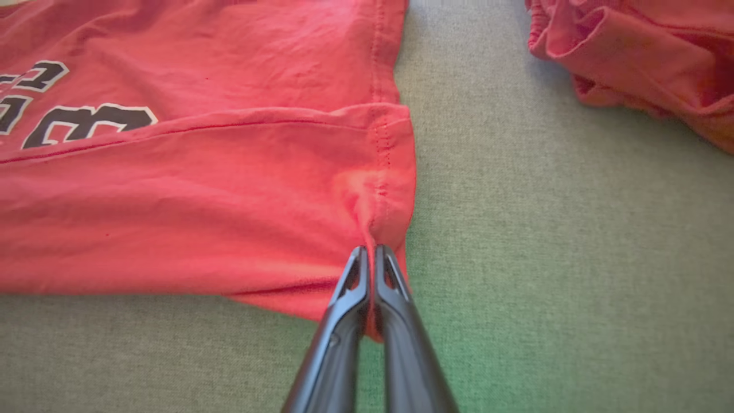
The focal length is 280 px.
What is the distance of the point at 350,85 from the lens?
14.1 centimetres

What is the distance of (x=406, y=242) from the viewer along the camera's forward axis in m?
0.13

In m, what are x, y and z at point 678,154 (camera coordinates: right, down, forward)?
(0.159, -0.039, 0.137)

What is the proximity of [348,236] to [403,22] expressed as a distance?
154 mm

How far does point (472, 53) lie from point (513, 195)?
9.5 centimetres

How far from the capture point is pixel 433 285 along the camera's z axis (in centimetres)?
12.1

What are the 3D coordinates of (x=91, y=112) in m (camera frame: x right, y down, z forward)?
(-0.152, -0.064, 0.148)

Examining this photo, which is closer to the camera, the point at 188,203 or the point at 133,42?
the point at 188,203

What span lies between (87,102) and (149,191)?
93mm

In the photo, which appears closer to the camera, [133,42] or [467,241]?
[467,241]

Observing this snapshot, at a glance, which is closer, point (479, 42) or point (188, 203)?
point (188, 203)

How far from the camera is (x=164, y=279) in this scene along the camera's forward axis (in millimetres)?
113

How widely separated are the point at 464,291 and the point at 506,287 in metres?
0.02

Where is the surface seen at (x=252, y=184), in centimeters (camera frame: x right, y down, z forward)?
(-5.0, -1.9, 12.2)

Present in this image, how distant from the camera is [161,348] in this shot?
117 millimetres

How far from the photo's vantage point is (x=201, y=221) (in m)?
0.12

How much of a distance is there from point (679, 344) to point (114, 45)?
0.33 meters

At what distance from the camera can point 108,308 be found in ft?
0.40

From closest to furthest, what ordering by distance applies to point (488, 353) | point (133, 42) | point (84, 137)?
point (488, 353) < point (84, 137) < point (133, 42)

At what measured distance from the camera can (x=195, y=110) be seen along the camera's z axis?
0.14m

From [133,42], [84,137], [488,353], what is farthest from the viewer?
[133,42]

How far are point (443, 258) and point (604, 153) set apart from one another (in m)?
0.10

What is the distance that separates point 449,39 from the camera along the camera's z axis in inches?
6.72
